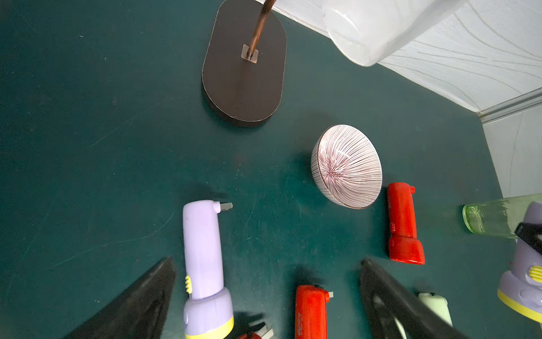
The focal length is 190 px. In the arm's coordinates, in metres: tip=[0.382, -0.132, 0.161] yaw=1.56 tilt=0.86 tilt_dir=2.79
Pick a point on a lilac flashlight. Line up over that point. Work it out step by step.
Lilac flashlight: pixel (202, 249)
Where the gripper would land: (223, 248)
Gap right in the image ≈ -0.026 m
Gap up in the image ≈ 0.002 m
Image right, in the arm's axes = (cos(yaw), sin(yaw)) = (cos(1.56), sin(1.56)) = (0.011, 1.000)
Image up, in the arm's axes = (-sin(yaw), cos(yaw)) = (-1.000, 0.011)
Move = gap right · image right + gap up · image up = -0.026 · (0.011, 1.000) + 0.002 · (-1.000, 0.011) = (-0.002, -0.026) m
Target = tip + move = (0.382, -0.132) + (-0.002, -0.026) = (0.380, -0.158) m
Length of the move = √((-0.002)² + (-0.026)²) = 0.026 m
Lined up before the move (within 0.02 m)? 0.026 ≥ 0.02, so no
